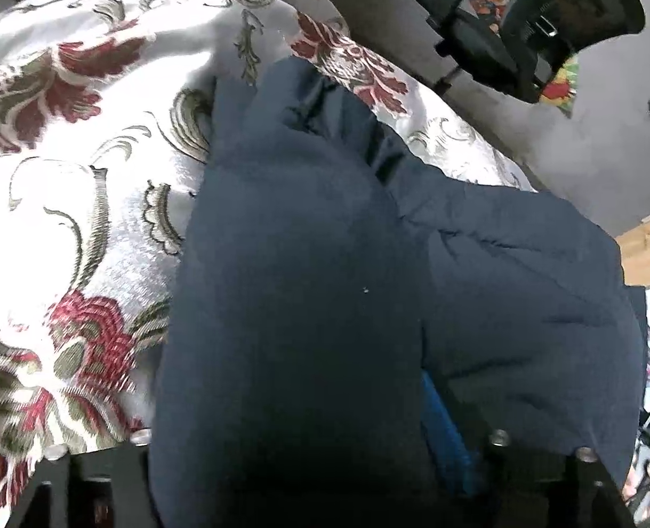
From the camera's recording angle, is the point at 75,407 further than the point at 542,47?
No

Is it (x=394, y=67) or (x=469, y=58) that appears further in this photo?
(x=469, y=58)

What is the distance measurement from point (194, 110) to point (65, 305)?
0.376 ft

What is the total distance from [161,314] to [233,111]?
10.6cm

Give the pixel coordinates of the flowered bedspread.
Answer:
(24, 193)

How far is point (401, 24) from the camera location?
1.292 meters

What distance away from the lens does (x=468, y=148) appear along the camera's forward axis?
339 millimetres

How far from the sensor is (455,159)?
0.331m

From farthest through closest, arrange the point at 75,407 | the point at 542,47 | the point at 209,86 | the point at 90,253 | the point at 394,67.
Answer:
the point at 542,47
the point at 394,67
the point at 209,86
the point at 90,253
the point at 75,407

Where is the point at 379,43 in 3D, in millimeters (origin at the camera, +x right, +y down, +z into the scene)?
(291, -1175, 1423)

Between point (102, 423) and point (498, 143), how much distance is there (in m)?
2.047

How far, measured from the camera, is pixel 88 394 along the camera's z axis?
0.075 m

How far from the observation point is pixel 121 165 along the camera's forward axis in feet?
0.374

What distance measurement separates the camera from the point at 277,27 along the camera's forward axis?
23.2 centimetres

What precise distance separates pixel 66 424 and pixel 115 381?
0.077 ft

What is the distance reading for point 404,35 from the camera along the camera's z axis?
1.340 m

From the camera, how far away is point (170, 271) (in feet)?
0.362

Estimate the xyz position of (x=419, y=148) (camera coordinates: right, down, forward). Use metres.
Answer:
(0.100, -0.123, 0.320)
